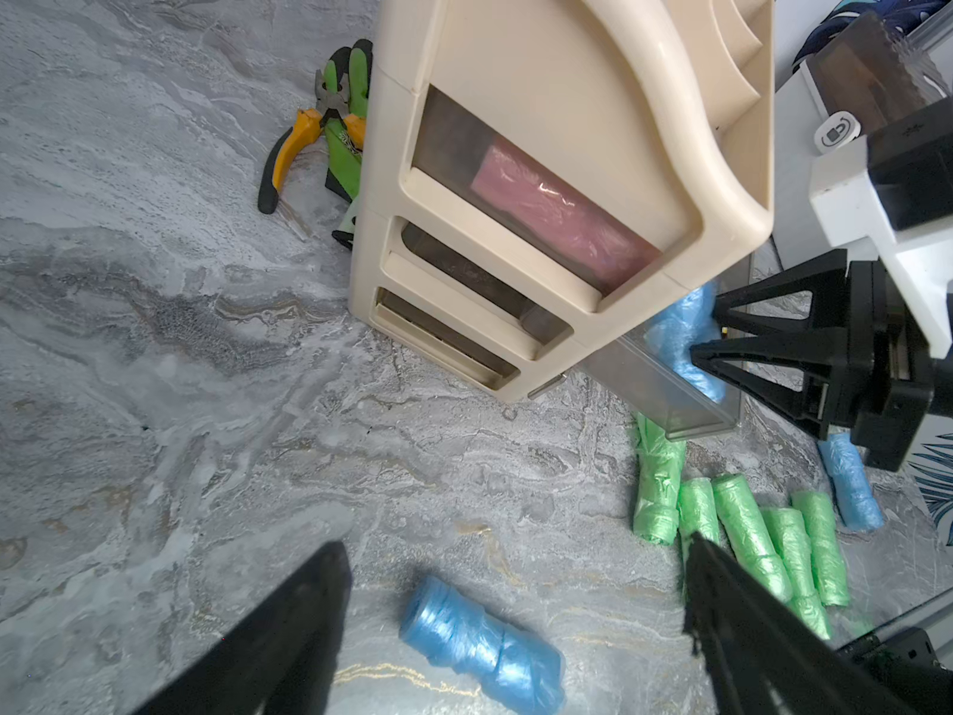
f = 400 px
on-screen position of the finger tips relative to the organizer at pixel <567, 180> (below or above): Below.
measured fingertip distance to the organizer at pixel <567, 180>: 5.2 inches.
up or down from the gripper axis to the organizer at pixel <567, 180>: Up.
